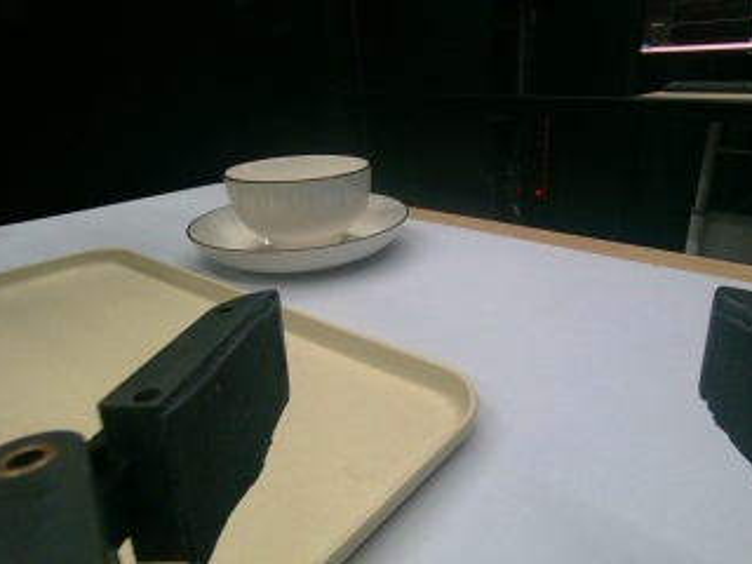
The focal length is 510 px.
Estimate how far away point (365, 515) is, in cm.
16.5
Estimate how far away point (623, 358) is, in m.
0.28
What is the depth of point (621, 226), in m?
1.80
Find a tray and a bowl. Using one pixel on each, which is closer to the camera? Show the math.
Tray: at (64, 320), depth ≈ 31.9 cm
Bowl: at (297, 193), depth ≈ 37.2 cm
Compare the depths: 31.9 < 37.2
Answer: tray
